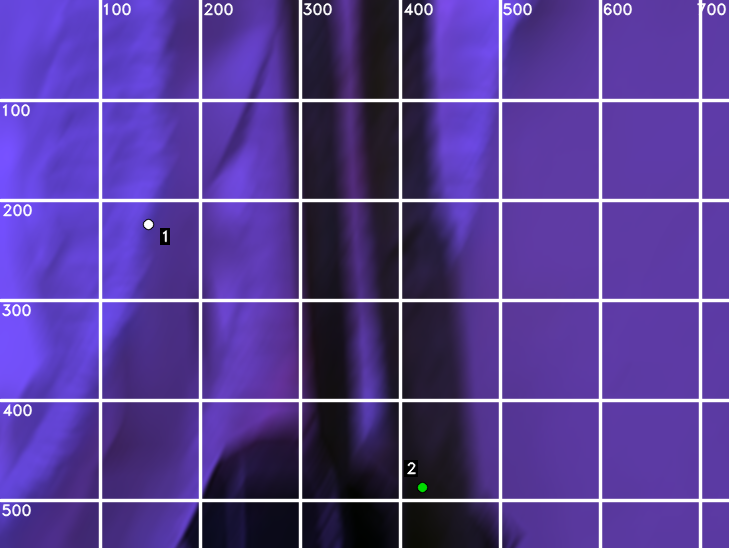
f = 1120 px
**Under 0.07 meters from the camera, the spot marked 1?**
No

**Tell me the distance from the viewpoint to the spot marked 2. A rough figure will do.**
About 0.07 meters

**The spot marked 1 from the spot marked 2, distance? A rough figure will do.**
About 0.05 meters

